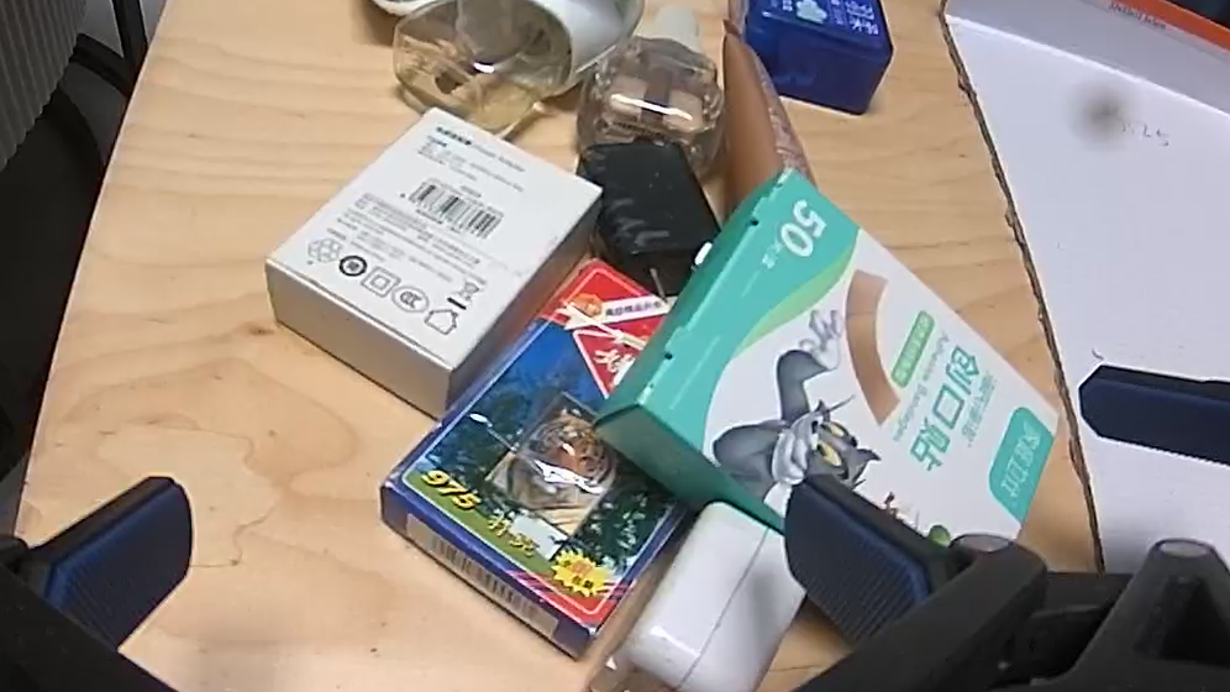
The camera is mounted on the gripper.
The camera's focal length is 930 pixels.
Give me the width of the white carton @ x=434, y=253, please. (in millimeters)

Approx. 61 millimeters.

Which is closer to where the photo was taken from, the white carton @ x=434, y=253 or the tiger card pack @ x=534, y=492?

The tiger card pack.

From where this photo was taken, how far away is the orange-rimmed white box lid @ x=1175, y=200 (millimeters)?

Approx. 327 millimeters.

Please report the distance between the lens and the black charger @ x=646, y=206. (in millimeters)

Approx. 257 millimeters.

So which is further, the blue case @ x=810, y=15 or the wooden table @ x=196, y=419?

The blue case.

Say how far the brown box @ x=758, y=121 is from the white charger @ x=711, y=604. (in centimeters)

Approx. 15.3 centimeters.

